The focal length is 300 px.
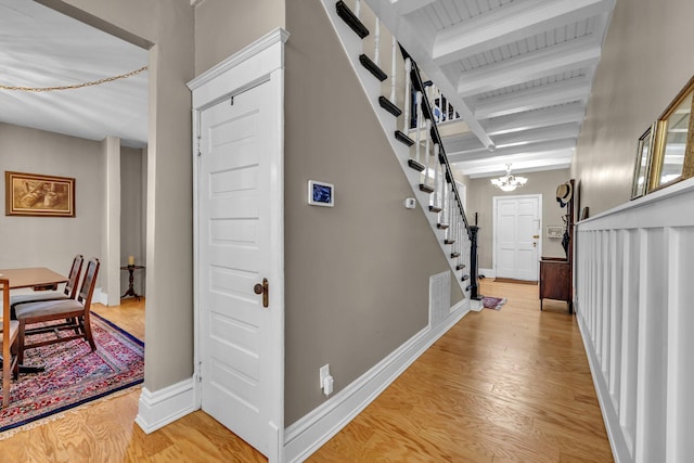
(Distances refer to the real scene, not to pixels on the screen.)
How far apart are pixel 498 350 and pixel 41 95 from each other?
17.3ft

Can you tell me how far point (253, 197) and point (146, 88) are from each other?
242cm

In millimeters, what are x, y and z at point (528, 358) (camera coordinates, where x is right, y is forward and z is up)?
(1627, 2725, -1136)

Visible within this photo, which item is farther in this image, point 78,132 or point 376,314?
point 78,132

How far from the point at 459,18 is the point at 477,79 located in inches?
31.5

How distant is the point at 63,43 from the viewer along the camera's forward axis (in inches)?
88.9

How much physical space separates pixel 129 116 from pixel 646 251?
190 inches

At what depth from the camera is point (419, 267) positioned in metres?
2.78

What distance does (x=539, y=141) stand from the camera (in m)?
4.90

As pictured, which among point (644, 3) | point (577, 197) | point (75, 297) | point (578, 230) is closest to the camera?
point (644, 3)

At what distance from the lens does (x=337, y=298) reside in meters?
1.82

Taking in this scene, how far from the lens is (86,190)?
15.3 feet

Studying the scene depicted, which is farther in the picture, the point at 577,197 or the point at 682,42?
the point at 577,197

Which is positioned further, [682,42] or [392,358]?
[392,358]

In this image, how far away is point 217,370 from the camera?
1.84 m

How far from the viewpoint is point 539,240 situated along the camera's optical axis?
6836mm

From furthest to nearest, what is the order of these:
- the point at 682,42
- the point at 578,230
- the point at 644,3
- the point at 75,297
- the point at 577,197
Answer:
1. the point at 577,197
2. the point at 578,230
3. the point at 75,297
4. the point at 644,3
5. the point at 682,42

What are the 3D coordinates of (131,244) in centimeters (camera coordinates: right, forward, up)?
(-362, 511, -22)

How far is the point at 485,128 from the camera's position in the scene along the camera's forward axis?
436 cm

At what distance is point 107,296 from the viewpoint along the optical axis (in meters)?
4.54

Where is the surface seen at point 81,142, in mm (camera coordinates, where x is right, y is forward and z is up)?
(-4037, 4633, 1354)

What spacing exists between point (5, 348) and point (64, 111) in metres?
2.97

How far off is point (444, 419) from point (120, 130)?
16.8 feet
